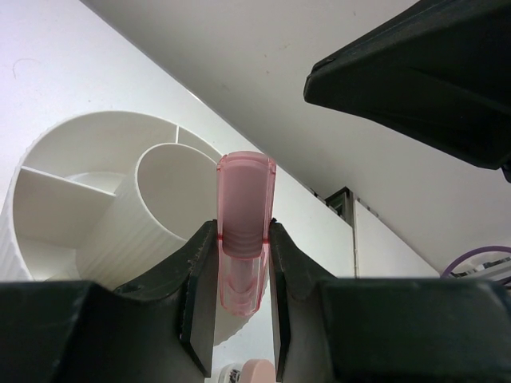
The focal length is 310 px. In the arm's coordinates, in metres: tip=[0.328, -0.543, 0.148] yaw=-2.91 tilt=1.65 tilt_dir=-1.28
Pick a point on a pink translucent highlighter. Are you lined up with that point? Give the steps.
Pink translucent highlighter: pixel (244, 209)
Where the gripper would land, going straight down: (244, 230)
Error right in the image ≈ -0.008 m
Error up in the image ≈ 0.002 m
Image right, in the arm's axes = (cos(yaw), sin(yaw)) = (cos(-2.91), sin(-2.91)) = (-0.973, -0.230)
Image up, in the arm's axes = (-sin(yaw), cos(yaw)) = (0.230, -0.973)
Move = error right * image right + error up * image up = -0.008 * (-0.973, -0.230) + 0.002 * (0.230, -0.973) = (0.008, 0.000) m
Goal = tip + move = (0.328, -0.543) + (0.008, 0.000) = (0.336, -0.543) m
Distance to move = sqrt(0.008^2 + 0.000^2) = 0.008 m
Lined up (within 0.02 m)? 0.008 < 0.02, so yes
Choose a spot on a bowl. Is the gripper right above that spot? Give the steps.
Bowl: pixel (73, 200)
Where the gripper would land, going straight down: (244, 230)
Error right in the image ≈ -0.072 m
Error up in the image ≈ 0.010 m
Image right, in the arm's axes = (cos(yaw), sin(yaw)) = (cos(-2.91), sin(-2.91)) = (-0.973, -0.230)
Image up, in the arm's axes = (-sin(yaw), cos(yaw)) = (0.230, -0.973)
Move = error right * image right + error up * image up = -0.072 * (-0.973, -0.230) + 0.010 * (0.230, -0.973) = (0.072, 0.007) m
Goal = tip + move = (0.328, -0.543) + (0.072, 0.007) = (0.400, -0.536) m
Distance to move = sqrt(0.072^2 + 0.007^2) = 0.072 m
Lined up (within 0.02 m)? 0.072 >= 0.02, so no
